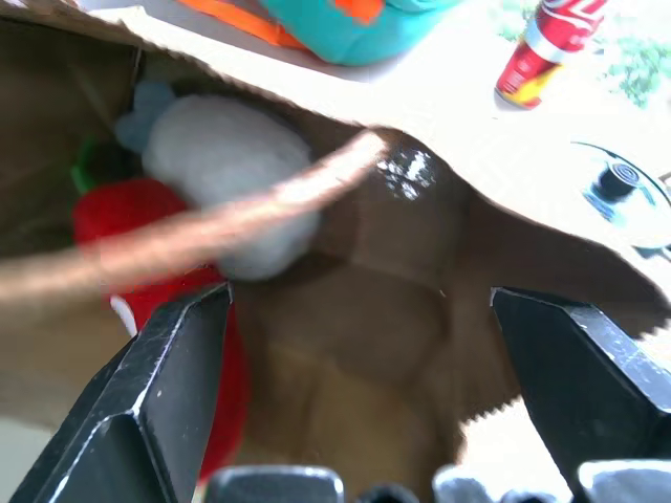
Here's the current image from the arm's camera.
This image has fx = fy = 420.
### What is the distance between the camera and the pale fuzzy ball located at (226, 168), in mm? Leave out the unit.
169

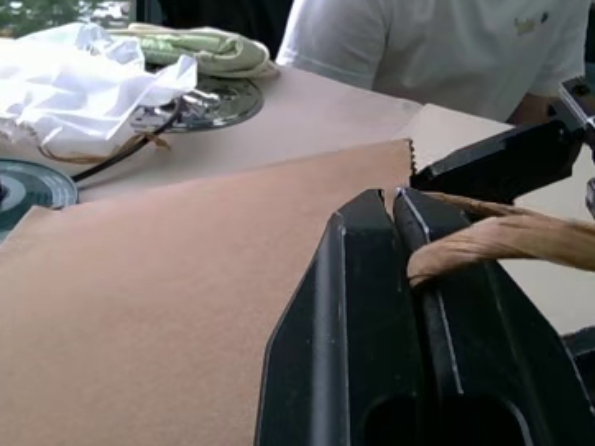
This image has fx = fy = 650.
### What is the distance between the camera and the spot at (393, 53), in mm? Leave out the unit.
852

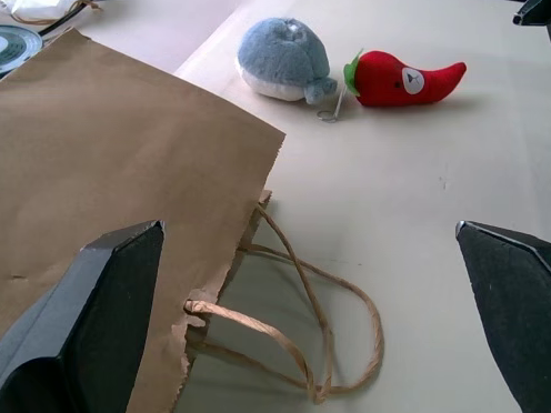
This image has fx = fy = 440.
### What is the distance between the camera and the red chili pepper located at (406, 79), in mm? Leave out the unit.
380

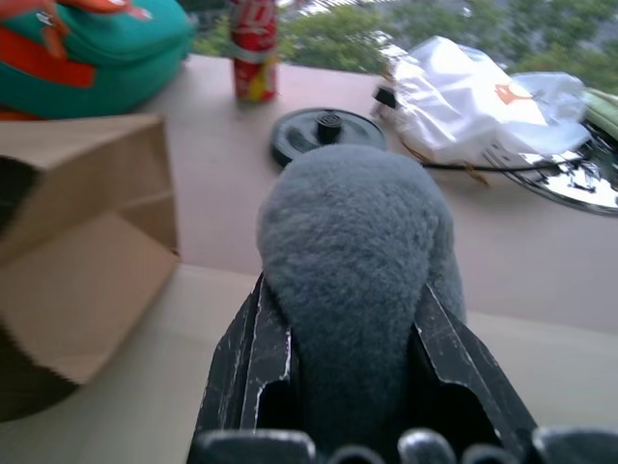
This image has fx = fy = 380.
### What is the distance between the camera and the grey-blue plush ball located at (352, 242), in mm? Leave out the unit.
67

